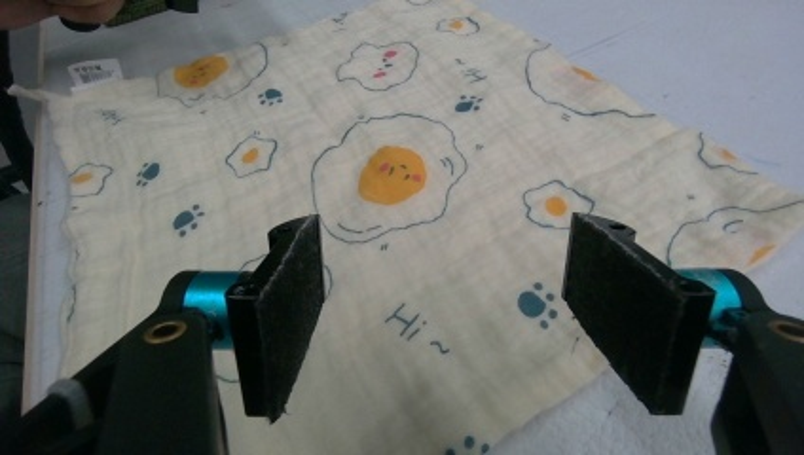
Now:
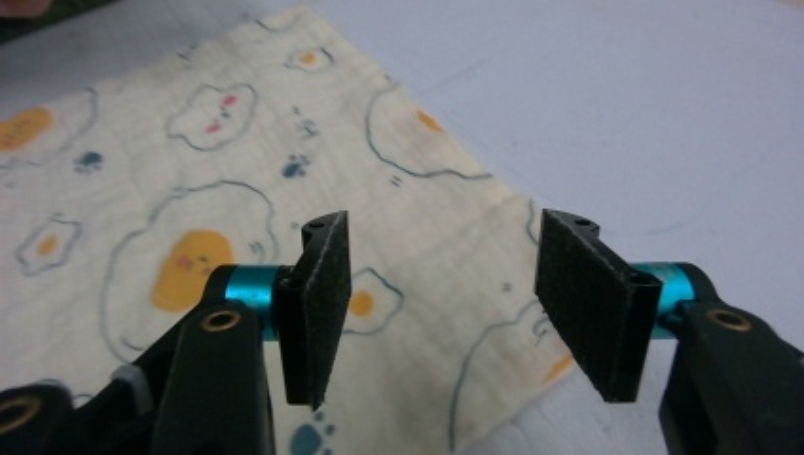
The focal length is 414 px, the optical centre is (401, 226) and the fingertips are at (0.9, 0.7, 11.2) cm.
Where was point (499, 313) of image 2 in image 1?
[690, 213]
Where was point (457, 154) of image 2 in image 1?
[620, 98]
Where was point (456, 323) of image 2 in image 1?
[651, 220]
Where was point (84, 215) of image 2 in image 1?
[277, 135]
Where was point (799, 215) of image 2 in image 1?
out of view
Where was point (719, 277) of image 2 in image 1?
out of view
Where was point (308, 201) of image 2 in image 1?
[486, 130]
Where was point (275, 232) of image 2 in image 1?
[462, 151]
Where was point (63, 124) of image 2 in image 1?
[240, 68]
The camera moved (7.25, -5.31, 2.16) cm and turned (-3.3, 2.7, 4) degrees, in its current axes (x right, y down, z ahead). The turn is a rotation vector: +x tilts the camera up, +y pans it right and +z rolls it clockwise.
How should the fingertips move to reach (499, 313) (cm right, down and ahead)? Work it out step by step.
Same point in image 1: (690, 213)
Lens distortion: small
Corrected for the turn = (690, 213) rotated by (3.3, -2.7, -4) degrees = (661, 171)
Disparity in x = 661 − 499 = 162 px
Pixels from centre = 661 − 401 = 260 px
Depth = (focal length × move right − pixels from centre × move ahead) / disparity = (414 × 7.25 − 260 × 2.16) / 162 = (3001.5 − 561.6) / 162 = 2439.9 / 162 = 15.1 cm
Right of the camera = (x − centre x) × depth / focal length = (499 − 401) × 15.1 / 414 = 3.6 cm
Down from the camera = (y − centre y) × depth / focal length = (313 − 226) × 15.1 / 414 = 3.2 cm
From the fingertips = (right, down, depth) − fingertips = (3.6, 3.2, 15.1) − (0.9, 0.7, 11.2) = (2.7, 2.5, 3.9) cm
Between the fingers? no
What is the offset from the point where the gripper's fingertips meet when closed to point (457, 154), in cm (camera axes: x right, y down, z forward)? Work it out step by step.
Same point in image 1: (620, 98)
Lens distortion: small
Corrected for the turn = (620, 98) rotated by (3.3, -2.7, -4) degrees = (590, 60)
Disparity in x = 590 − 457 = 133 px
Pixels from centre = 590 − 401 = 189 px
Depth = (focal length × move right − pixels from centre × move ahead) / disparity = (414 × 7.25 − 189 × 2.16) / 133 = (3001.5 − 408.24) / 133 = 2593.26 / 133 = 19.5 cm
Right of the camera = (x − centre x) × depth / focal length = (457 − 401) × 19.5 / 414 = 2.6 cm
Down from the camera = (y − centre y) × depth / focal length = (154 − 226) × 19.5 / 414 = -3.4 cm
From the fingertips = (right, down, depth) − fingertips = (2.6, -3.4, 19.5) − (0.9, 0.7, 11.2) = (1.7, -4.1, 8.3) cm
Between the fingers? no
